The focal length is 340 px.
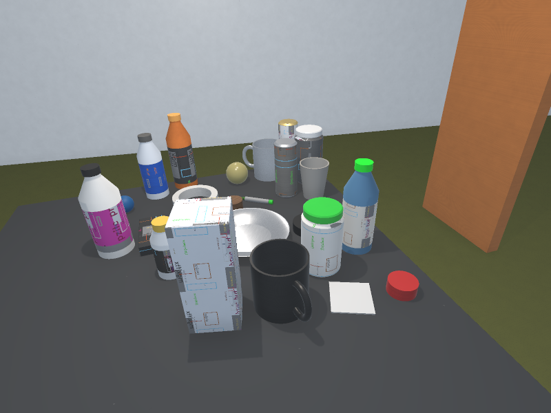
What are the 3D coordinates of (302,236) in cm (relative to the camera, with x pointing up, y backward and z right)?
(-4.9, -55.8, 4.4)

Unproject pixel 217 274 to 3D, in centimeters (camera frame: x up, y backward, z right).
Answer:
(-8.6, -43.1, -7.4)

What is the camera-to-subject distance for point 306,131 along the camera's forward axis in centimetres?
81.4

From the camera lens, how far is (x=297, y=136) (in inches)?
32.71

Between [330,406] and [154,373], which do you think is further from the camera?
[154,373]

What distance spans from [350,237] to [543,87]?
124.6 cm

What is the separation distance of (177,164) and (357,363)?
616 millimetres

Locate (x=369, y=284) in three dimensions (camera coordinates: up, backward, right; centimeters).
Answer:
(-12.8, -55.6, 15.4)

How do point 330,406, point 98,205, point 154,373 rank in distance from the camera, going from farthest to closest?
point 98,205, point 154,373, point 330,406

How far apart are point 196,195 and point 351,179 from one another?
1.370ft

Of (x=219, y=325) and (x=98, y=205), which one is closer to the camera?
(x=219, y=325)

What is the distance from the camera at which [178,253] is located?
0.411 m

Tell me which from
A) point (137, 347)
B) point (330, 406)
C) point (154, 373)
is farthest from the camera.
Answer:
point (137, 347)

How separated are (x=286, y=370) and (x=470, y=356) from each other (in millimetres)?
239

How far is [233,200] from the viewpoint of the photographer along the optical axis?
74.7 cm

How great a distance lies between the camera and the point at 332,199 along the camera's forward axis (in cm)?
55.4

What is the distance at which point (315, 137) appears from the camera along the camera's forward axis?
0.812 meters

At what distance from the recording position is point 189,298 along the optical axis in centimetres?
44.8

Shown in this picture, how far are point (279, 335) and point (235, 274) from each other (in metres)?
0.111

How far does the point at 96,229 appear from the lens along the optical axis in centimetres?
60.4

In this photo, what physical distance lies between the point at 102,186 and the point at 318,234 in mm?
378

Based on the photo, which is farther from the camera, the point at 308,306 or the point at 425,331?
the point at 425,331

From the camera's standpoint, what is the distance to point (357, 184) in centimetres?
56.5
